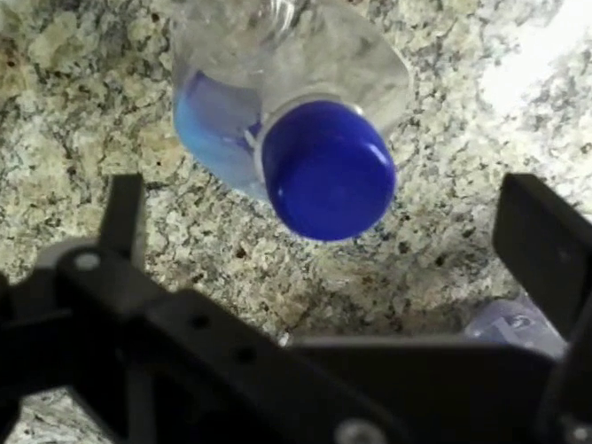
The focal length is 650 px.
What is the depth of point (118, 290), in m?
0.106
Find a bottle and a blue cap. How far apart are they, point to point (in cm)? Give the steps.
Bottle: at (292, 81), depth ≈ 17.7 cm
Blue cap: at (324, 155), depth ≈ 14.5 cm
Offset across the image ≈ 1.9 cm
Depth offset = 17.7 − 14.5 = 3.2 cm
Straight-line distance = √(offset across the image² + depth offset²) = √(1.9² + 3.2²) = 3.7 cm
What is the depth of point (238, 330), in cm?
8.9
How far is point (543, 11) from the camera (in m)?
0.321
